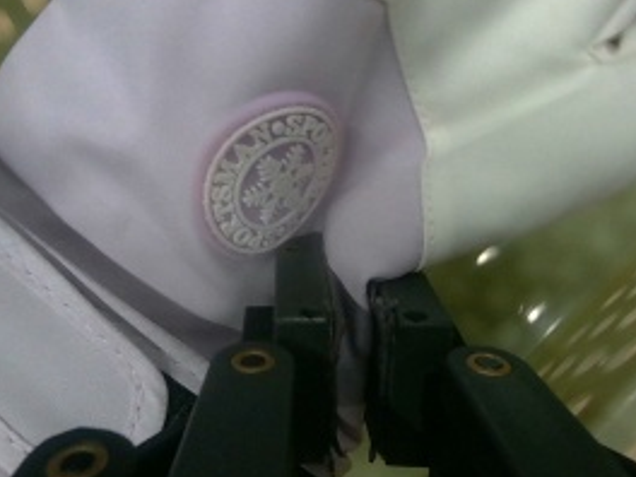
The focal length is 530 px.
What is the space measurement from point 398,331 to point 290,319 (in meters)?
0.016

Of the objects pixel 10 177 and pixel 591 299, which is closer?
pixel 10 177

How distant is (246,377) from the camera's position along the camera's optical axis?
0.068 meters

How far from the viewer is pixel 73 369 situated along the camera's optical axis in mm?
87

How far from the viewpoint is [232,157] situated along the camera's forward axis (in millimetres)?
87

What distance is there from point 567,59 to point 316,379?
64mm

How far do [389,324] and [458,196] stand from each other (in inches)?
0.97

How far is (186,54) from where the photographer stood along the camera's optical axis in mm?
81

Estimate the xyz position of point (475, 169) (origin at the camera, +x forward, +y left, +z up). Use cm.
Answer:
(8.8, -2.6, 1.1)

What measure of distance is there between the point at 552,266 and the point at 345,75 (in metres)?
0.120

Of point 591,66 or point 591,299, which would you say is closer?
point 591,66

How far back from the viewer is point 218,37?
80 millimetres

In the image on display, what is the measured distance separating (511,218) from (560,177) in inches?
0.40

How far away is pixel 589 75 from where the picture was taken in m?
0.087

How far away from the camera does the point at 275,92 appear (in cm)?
8.5

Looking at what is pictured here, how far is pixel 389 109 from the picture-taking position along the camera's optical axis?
90 millimetres

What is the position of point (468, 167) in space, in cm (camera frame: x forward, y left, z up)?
(8.8, -2.4, 1.2)

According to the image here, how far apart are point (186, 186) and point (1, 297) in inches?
1.39

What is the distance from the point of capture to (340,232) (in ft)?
0.311

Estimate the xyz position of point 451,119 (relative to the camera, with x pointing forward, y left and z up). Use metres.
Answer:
(0.088, -0.022, 0.019)
